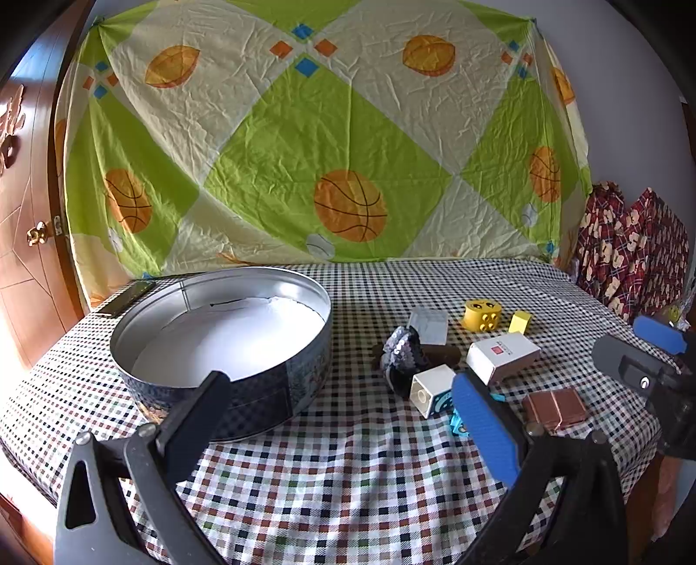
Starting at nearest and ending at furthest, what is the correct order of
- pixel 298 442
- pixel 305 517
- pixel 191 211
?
1. pixel 305 517
2. pixel 298 442
3. pixel 191 211

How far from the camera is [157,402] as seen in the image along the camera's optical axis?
0.541ft

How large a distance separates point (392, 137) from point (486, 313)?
386 mm

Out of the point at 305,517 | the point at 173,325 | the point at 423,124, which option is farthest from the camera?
the point at 423,124

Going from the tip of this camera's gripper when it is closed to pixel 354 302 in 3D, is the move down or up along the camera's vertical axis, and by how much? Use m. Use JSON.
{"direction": "up", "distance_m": 0.027}

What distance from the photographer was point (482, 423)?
0.079 meters

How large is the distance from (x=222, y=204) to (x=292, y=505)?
1.778 feet

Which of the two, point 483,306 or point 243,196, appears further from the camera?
point 243,196

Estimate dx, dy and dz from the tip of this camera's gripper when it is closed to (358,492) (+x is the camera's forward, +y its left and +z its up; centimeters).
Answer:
(2.4, -1.3, -10.6)

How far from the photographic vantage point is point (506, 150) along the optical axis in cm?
48.5

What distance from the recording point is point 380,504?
0.475 ft

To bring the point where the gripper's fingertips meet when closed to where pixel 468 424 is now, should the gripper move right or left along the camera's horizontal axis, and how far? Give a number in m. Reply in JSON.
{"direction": "right", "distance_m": 0.052}

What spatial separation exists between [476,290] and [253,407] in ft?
1.464

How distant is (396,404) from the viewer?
0.235m

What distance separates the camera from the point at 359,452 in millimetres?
186

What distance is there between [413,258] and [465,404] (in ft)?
1.794

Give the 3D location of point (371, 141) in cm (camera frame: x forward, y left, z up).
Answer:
(46.6, -6.2, 31.2)

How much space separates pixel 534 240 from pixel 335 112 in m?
0.604

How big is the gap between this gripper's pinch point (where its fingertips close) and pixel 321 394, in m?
0.137

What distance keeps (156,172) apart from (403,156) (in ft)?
1.759

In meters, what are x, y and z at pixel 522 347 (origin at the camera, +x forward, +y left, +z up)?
(0.229, -0.192, -0.053)

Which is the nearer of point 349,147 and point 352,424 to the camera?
point 352,424

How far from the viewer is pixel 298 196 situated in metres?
0.505

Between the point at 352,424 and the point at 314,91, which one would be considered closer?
the point at 352,424

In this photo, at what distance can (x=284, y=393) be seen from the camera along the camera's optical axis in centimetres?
20.5

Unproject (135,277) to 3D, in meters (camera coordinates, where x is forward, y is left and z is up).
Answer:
(0.527, 0.521, 0.050)

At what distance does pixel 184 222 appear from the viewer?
1.640 ft
